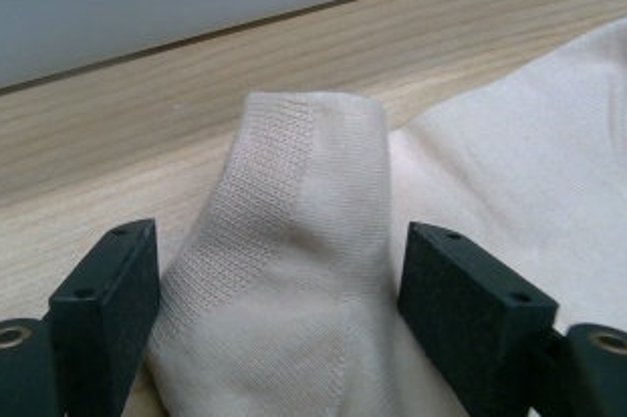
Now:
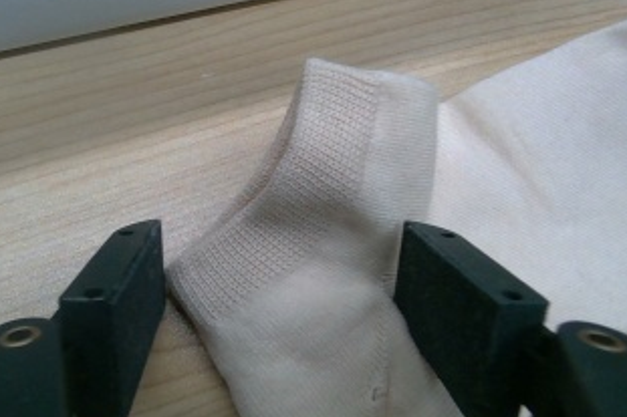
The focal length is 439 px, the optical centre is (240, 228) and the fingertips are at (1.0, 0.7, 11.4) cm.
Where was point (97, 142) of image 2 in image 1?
[68, 179]
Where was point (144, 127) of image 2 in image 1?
[115, 162]
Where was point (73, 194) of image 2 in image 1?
[43, 233]
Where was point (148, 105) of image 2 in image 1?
[119, 140]
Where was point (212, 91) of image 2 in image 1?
[184, 122]
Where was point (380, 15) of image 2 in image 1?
[355, 35]
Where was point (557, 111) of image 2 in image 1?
[516, 130]
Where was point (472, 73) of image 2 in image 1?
[451, 88]
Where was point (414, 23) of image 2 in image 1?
[391, 41]
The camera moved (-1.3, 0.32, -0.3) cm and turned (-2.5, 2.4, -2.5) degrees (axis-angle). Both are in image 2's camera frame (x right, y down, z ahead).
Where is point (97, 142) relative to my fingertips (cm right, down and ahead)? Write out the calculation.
Match in image 1: (68, 179)
Lens distortion: small
With the camera's turn undone = (68, 179) rotated by (2.5, -2.4, 2.5) degrees = (48, 150)
Shift in x = 48 - 97 = -49 px
Pixels from centre = 48 - 240 = -192 px
Depth = (focal length * move right - pixels from centre * move ahead) / shift = (439 * (-1.3) - (-192) * (-0.3)) / (-49) = (-570.7 - 57.6) / (-49) = -628.3 / (-49) = 12.8 cm
Right of the camera = (x - centre x) * depth / focal length = (97 - 240) * 12.8 / 439 = -4.2 cm
Down from the camera = (y - centre y) * depth / focal length = (142 - 228) * 12.8 / 439 = -2.5 cm
From the fingertips = (right, down, depth) - fingertips = (-4.2, -2.5, 12.8) - (1.0, 0.7, 11.4) = (-5.2, -3.2, 1.4) cm
Between the fingers? no
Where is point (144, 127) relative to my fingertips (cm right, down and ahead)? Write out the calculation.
Match in image 1: (115, 162)
Lens distortion: small
With the camera's turn undone = (115, 162) rotated by (2.5, -2.4, 2.5) degrees = (97, 135)
Shift in x = 97 - 144 = -47 px
Pixels from centre = 97 - 240 = -143 px
Depth = (focal length * move right - pixels from centre * move ahead) / shift = (439 * (-1.3) - (-143) * (-0.3)) / (-47) = (-570.7 - 42.9) / (-47) = -613.6 / (-47) = 13.1 cm
Right of the camera = (x - centre x) * depth / focal length = (144 - 240) * 13.1 / 439 = -2.9 cm
Down from the camera = (y - centre y) * depth / focal length = (127 - 228) * 13.1 / 439 = -3.0 cm
From the fingertips = (right, down, depth) - fingertips = (-2.9, -3.0, 13.1) - (1.0, 0.7, 11.4) = (-3.9, -3.7, 1.7) cm
Between the fingers? no
